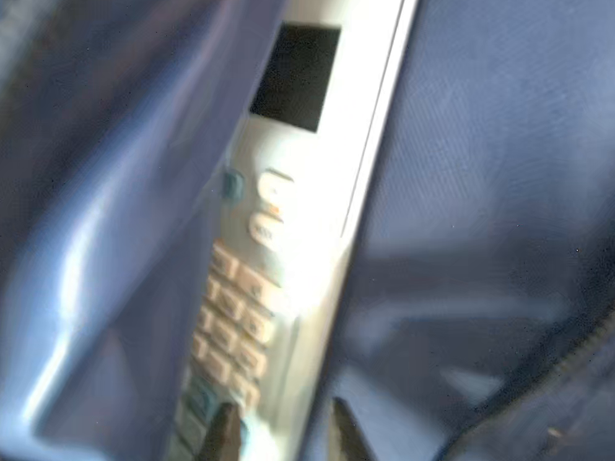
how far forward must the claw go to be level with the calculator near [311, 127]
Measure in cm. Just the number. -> 2.9
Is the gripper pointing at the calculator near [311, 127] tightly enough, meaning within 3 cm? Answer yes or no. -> no
